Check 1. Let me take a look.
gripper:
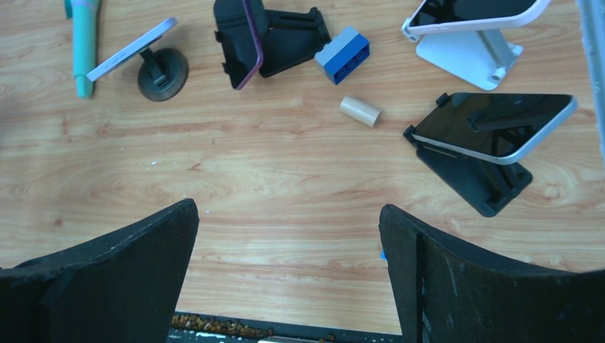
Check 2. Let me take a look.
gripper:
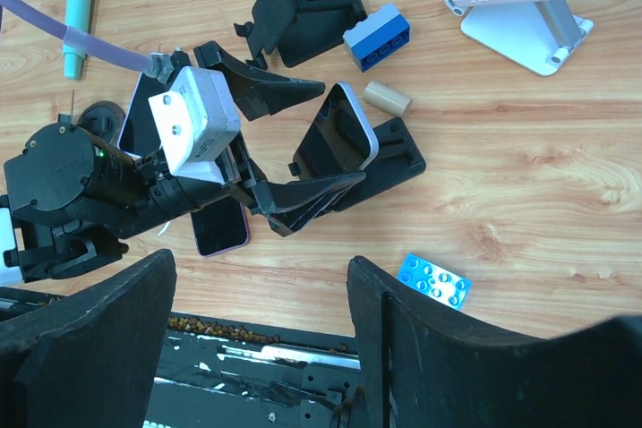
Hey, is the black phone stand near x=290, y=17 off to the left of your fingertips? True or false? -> false
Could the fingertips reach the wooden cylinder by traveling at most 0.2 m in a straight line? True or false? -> false
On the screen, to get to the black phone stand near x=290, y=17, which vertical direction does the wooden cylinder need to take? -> up
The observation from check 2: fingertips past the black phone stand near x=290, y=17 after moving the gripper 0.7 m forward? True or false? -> true
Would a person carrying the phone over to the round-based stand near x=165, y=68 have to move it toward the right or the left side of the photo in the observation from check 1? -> left
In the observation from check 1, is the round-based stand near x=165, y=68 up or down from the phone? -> up
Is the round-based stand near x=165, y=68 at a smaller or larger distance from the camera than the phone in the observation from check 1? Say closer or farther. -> farther
